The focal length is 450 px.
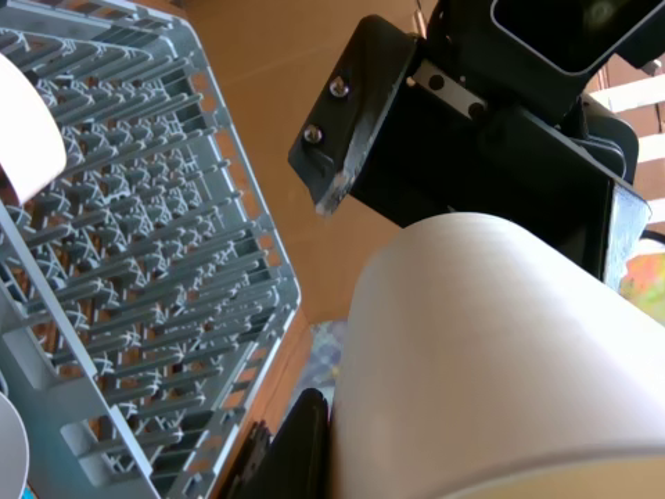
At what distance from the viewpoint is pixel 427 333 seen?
7.2cm

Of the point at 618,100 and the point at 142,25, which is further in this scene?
the point at 618,100

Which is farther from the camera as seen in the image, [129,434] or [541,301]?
[129,434]

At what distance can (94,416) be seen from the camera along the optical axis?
1.106ft

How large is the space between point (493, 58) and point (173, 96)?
665 millimetres

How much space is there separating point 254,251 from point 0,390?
47.1 cm

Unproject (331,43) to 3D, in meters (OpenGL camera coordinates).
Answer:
(-0.001, 0.405, -0.885)

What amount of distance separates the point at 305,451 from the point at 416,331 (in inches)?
1.00

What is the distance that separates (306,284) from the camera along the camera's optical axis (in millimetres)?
1041

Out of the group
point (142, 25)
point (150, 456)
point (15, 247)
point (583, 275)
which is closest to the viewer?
point (583, 275)

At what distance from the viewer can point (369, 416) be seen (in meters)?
0.064

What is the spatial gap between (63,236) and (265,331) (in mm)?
319

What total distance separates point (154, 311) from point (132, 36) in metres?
0.396

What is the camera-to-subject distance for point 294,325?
100.5 cm

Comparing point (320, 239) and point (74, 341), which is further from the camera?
point (320, 239)

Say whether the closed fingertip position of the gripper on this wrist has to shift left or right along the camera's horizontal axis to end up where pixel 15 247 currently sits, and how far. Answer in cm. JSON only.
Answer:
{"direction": "left", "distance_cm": 21.4}

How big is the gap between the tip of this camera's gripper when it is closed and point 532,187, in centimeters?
13.2

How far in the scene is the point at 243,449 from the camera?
26.51 inches

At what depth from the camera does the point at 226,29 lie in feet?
2.959

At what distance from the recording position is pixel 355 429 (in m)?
0.071

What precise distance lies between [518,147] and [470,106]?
0.081ft

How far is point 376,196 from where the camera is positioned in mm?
199

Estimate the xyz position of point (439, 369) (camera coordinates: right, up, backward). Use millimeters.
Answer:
(15, -17, -63)

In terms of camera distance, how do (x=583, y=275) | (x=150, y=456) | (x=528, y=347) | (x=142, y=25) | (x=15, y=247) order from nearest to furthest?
(x=528, y=347), (x=583, y=275), (x=15, y=247), (x=150, y=456), (x=142, y=25)

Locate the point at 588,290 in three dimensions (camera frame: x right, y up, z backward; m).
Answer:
(0.046, -0.007, -0.080)

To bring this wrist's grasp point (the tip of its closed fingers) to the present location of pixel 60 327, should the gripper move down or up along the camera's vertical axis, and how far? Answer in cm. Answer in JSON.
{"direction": "down", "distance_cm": 2.2}

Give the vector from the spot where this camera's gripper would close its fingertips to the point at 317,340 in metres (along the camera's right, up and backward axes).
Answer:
(-0.035, -0.187, -1.001)
